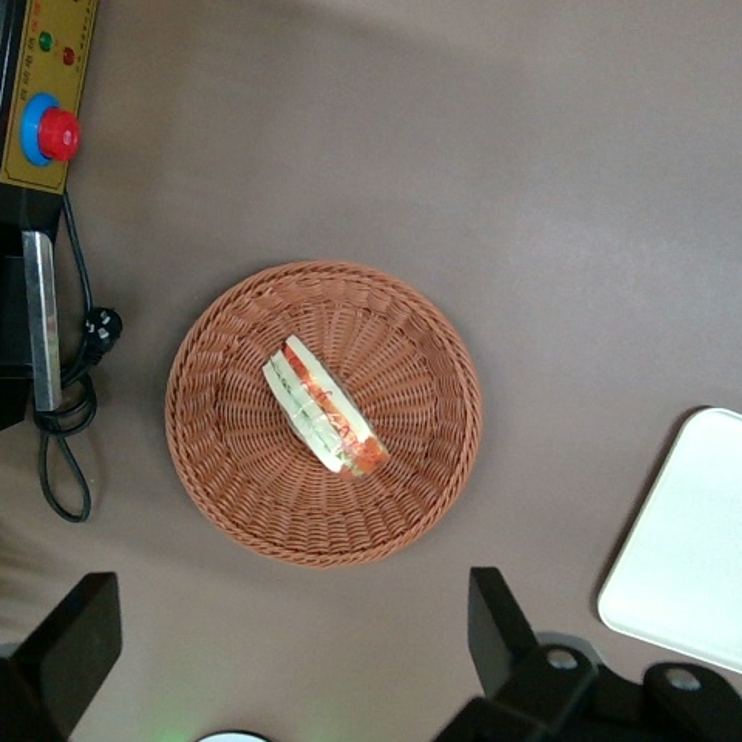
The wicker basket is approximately 29.0 cm in width.
